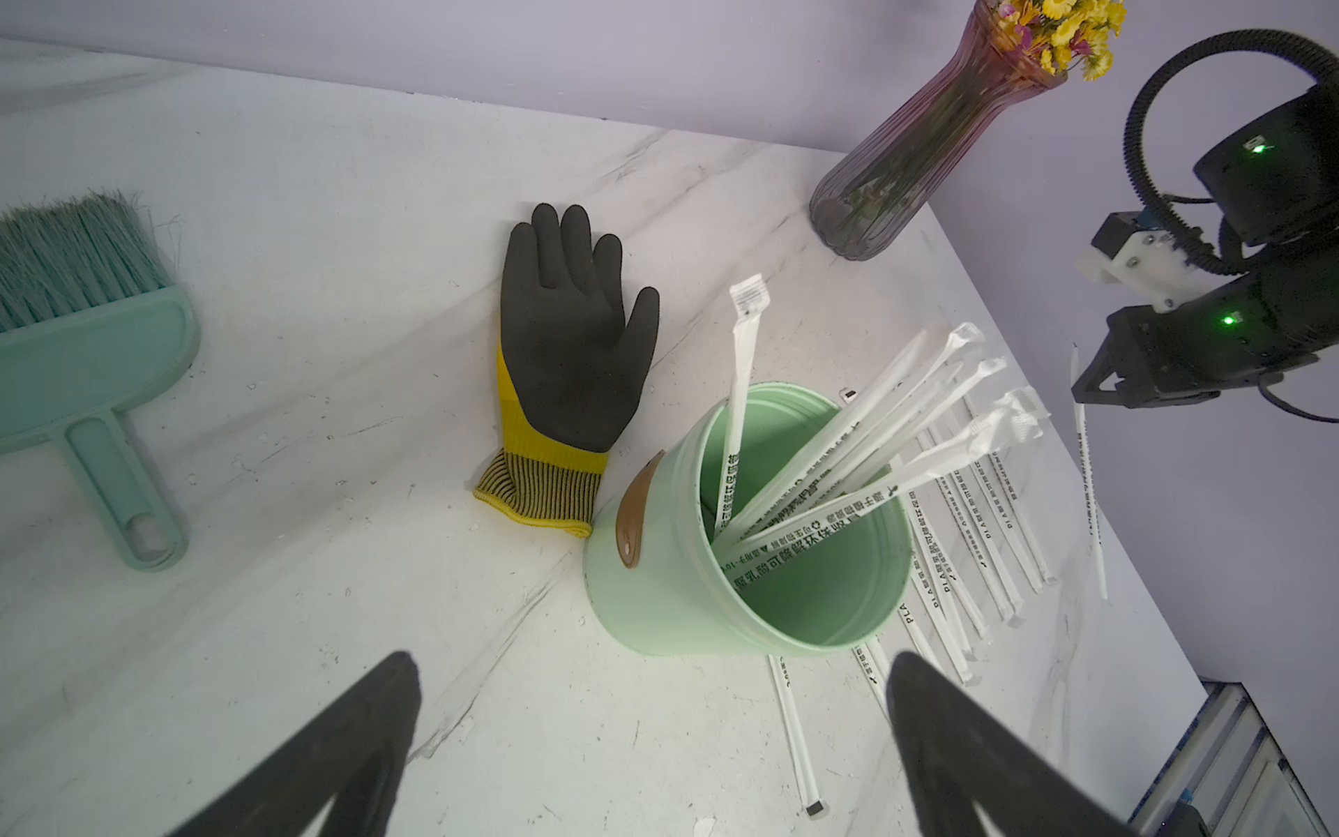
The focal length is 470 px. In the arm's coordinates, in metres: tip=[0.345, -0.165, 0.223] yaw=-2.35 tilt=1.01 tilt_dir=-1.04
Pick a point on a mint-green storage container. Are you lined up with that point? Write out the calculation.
Mint-green storage container: pixel (667, 602)
Spot straight below the gripper: (518, 681)
Gap right in the image ~ 0.046 m
Gap up in the image ~ 0.029 m
Image right, in the arm's axes = (cos(yaw), sin(yaw)) = (cos(-2.35), sin(-2.35)) = (-0.703, -0.711)
Image up, in the arm's axes = (-sin(yaw), cos(yaw)) = (0.711, -0.703)
Move = gap right * image right + gap up * image up = 0.046 * (-0.703, -0.711) + 0.029 * (0.711, -0.703) = (-0.012, -0.053) m
Goal = tip + move = (0.345, -0.165) + (-0.012, -0.053) = (0.333, -0.218) m
Distance to move = sqrt((-0.012)**2 + (-0.053)**2) = 0.054 m
Lined up (within 0.02 m)? 0.054 >= 0.02, so no
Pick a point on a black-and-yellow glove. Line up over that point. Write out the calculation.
Black-and-yellow glove: pixel (574, 358)
Spot straight below the gripper: (518, 681)
Gap right in the image ~ 0.010 m
Gap up in the image ~ 0.189 m
Image right, in the arm's axes = (cos(yaw), sin(yaw)) = (cos(-2.35), sin(-2.35)) = (-0.703, -0.711)
Image up, in the arm's axes = (-sin(yaw), cos(yaw)) = (0.711, -0.703)
Move = gap right * image right + gap up * image up = 0.010 * (-0.703, -0.711) + 0.189 * (0.711, -0.703) = (0.127, -0.140) m
Goal = tip + move = (0.345, -0.165) + (0.127, -0.140) = (0.472, -0.305) m
Distance to move = sqrt(0.127**2 + (-0.140)**2) = 0.189 m
Lined up to begin with (within 0.02 m)? 0.189 >= 0.02, so no
